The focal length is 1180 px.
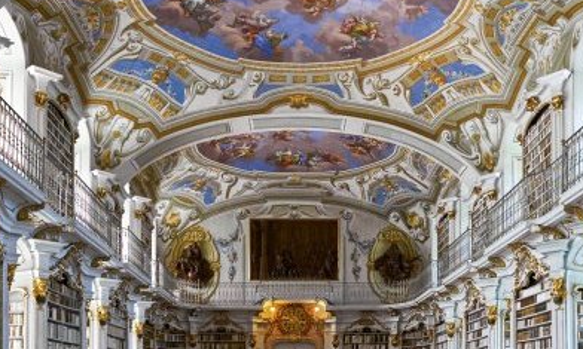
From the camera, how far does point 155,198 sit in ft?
101

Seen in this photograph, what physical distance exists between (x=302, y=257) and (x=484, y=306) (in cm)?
1171

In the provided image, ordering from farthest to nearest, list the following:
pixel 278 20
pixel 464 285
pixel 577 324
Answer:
1. pixel 464 285
2. pixel 278 20
3. pixel 577 324

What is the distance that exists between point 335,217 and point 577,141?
745 inches

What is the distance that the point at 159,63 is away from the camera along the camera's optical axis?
22381mm

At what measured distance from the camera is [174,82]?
2340 centimetres

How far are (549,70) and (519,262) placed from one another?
357cm

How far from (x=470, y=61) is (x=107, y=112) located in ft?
23.4

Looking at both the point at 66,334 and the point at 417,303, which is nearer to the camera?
the point at 66,334

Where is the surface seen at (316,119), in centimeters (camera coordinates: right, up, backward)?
(51, 114, -2470)

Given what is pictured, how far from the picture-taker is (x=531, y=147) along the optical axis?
21299 mm

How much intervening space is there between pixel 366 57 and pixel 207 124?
3.92 metres

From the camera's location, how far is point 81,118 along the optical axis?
869 inches

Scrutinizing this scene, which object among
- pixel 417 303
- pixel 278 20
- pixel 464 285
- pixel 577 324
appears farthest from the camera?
pixel 417 303

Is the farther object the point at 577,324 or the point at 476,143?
the point at 476,143

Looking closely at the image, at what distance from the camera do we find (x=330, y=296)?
115ft

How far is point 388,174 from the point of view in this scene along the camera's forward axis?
31951mm

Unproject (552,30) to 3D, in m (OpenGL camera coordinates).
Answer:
(4.07, 2.25, -18.55)

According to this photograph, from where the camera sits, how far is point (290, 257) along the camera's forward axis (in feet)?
117

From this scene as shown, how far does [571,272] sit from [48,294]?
8253 mm

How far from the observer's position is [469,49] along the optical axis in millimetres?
21414

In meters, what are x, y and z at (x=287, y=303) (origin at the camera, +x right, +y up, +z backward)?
(-0.11, -3.87, -35.32)

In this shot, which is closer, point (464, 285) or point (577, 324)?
point (577, 324)
